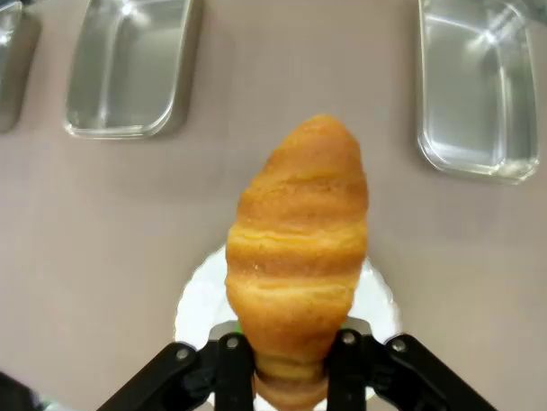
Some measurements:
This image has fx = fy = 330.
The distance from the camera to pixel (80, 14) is 0.32 m.
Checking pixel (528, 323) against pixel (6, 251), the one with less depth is pixel (528, 323).
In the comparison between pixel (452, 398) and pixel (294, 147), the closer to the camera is pixel (452, 398).
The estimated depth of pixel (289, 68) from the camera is 0.30 m.
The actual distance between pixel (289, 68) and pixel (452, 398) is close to 0.30 m.
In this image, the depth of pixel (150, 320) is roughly 0.33 m.
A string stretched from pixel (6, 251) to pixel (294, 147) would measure 0.47 m.
